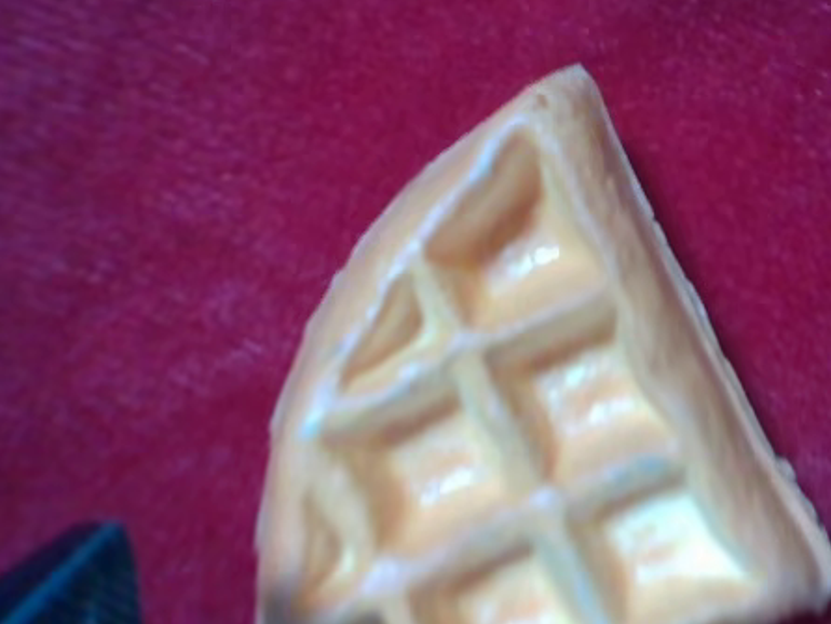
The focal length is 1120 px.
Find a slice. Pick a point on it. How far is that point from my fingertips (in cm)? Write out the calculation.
Where the fingertips would meet: at (569, 598), depth ~ 12.0 cm
Slice: at (518, 438), depth ~ 15.1 cm
Forward = object depth - fingertip depth = 15.1 - 12.0 = 3.1 cm
Right of the fingertips ~ -0.6 cm
Down from the fingertips ~ -1.3 cm
Distance = sqrt(forward**2 + right**2 + down**2) = sqrt(3.1**2 + (-0.6)**2 + (-1.3)**2) = 3.4 cm
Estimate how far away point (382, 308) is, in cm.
15.2
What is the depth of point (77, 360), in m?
0.18
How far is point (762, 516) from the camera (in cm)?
15.1
